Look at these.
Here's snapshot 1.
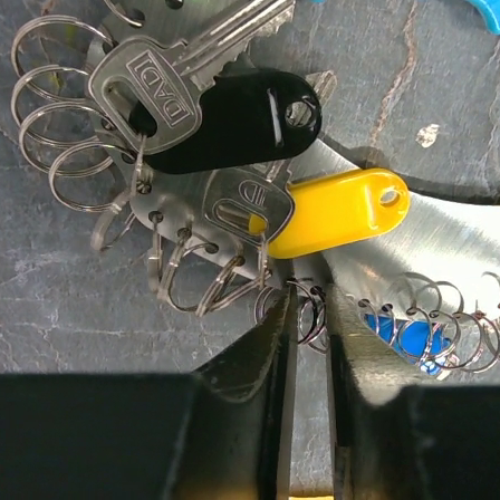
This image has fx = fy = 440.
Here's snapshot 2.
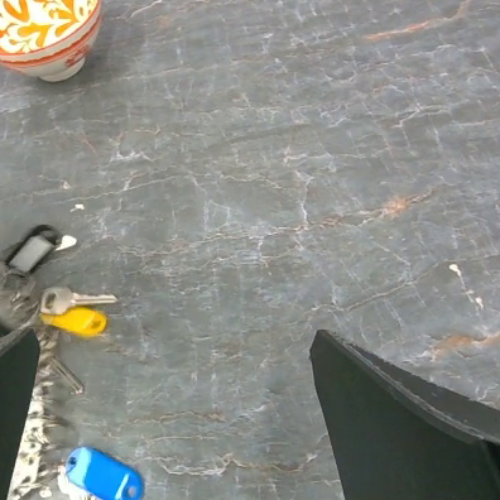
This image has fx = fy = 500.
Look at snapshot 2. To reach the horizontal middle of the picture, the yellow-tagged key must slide right.
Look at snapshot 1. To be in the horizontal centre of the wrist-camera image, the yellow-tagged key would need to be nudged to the left.
